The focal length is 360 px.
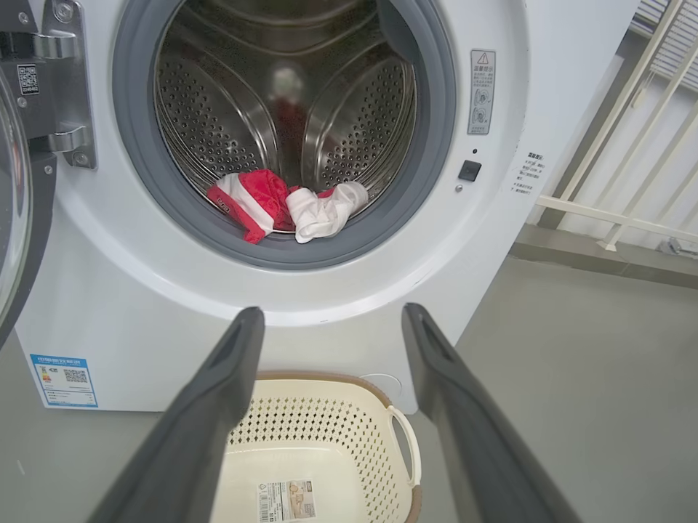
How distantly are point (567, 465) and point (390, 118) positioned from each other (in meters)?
0.769

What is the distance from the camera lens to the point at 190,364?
49.2cm

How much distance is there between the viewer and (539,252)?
4.944ft

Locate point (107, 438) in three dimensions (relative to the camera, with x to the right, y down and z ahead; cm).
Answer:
(-36.5, 26.8, 50.9)

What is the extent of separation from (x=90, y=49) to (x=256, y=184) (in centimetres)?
21.5

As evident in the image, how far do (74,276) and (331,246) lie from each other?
0.978ft

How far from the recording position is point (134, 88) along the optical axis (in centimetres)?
32.4

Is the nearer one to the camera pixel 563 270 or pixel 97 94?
pixel 97 94

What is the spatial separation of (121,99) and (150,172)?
0.231 feet

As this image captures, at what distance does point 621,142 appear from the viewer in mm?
1353

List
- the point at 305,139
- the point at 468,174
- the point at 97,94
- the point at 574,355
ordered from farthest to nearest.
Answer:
the point at 574,355
the point at 305,139
the point at 468,174
the point at 97,94

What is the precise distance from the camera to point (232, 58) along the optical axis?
0.627 metres

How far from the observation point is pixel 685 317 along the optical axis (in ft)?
4.530

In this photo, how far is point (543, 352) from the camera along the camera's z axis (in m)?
0.979

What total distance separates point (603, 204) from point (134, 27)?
1706 millimetres

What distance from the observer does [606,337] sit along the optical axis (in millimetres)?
1125

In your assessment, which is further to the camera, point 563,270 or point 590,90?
point 563,270

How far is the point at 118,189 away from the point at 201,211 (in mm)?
84

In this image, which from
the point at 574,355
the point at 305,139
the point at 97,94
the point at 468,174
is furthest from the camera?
the point at 574,355

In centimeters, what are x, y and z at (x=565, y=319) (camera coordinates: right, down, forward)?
(71.0, 19.4, 115.9)

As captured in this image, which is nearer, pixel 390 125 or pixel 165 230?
pixel 165 230

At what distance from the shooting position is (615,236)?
4.987ft

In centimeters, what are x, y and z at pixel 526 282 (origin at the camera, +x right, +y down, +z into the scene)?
(66.0, 7.9, 132.3)
